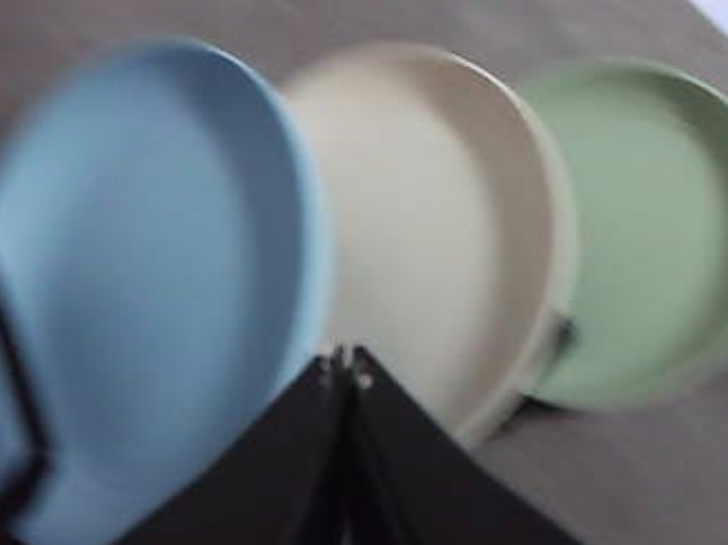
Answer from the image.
[request] Along the approach direction, how far is the blue plate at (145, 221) past the fingertips in cm?
[reply] Close to 26.8 centimetres.
[request] how much left or right till im lined up with the blue plate
[cm]
[reply] 8.2 centimetres to the left, more or less.
